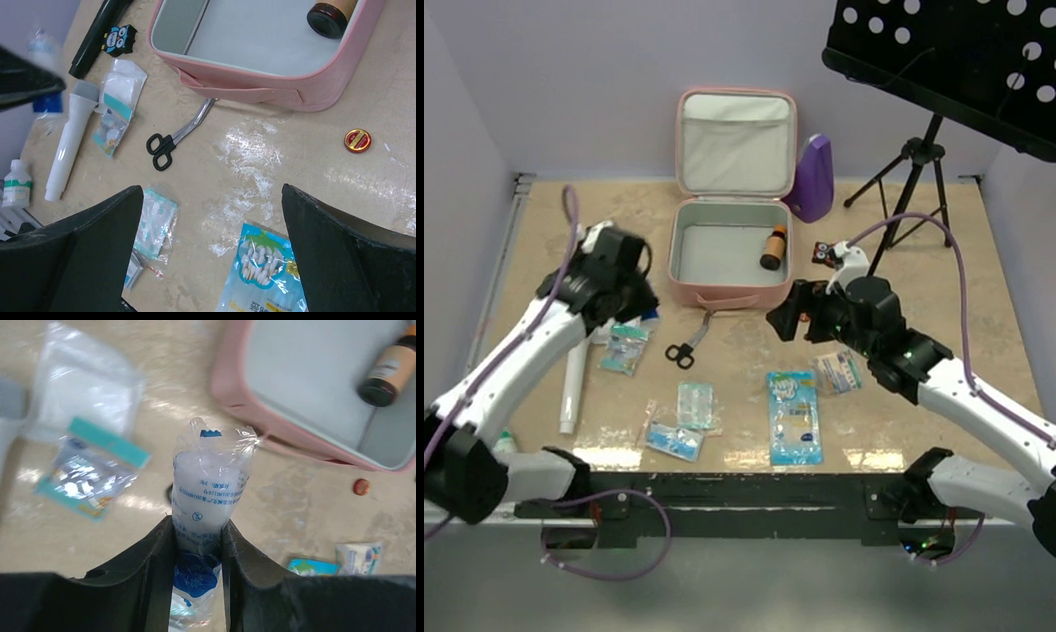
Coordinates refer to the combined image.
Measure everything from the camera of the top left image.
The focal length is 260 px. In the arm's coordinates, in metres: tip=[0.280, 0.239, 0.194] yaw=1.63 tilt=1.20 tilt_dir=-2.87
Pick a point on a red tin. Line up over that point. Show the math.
Red tin: pixel (357, 140)
Spot straight below the gripper: (284, 210)
Error right in the image ≈ 0.086 m
Error up in the image ≈ 0.070 m
Image right, in the arm's axes = (cos(yaw), sin(yaw)) = (cos(1.63), sin(1.63)) = (-0.059, 0.998)
Image up, in the arm's axes = (-sin(yaw), cos(yaw)) = (-0.998, -0.059)
Move = error right * image right + error up * image up = 0.086 * (-0.059, 0.998) + 0.070 * (-0.998, -0.059) = (-0.075, 0.082) m
New position = tip + move = (0.280, 0.239) + (-0.075, 0.082) = (0.205, 0.321) m
Distance to move = sqrt((-0.075)^2 + 0.082^2) = 0.111 m
Lined up to begin with (within 0.02 m)? 0.111 >= 0.02, so no
